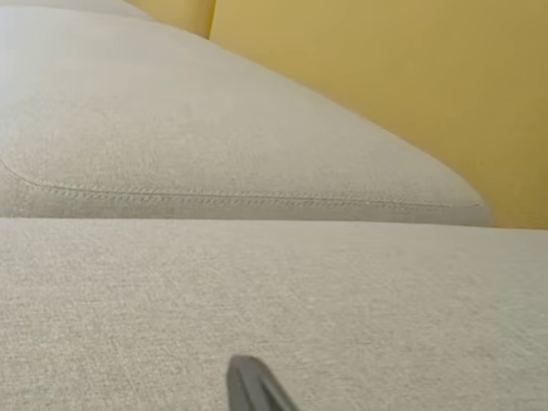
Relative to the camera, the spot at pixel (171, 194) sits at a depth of 55.0 cm.
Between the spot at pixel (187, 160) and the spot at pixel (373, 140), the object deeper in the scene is the spot at pixel (373, 140).
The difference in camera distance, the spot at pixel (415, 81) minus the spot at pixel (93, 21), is -24.3 cm.
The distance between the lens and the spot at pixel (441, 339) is 29.0 cm.
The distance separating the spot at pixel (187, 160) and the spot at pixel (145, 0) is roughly 161.9 cm.
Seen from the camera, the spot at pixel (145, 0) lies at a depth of 205.2 cm.
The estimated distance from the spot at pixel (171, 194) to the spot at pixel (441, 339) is 31.4 cm.
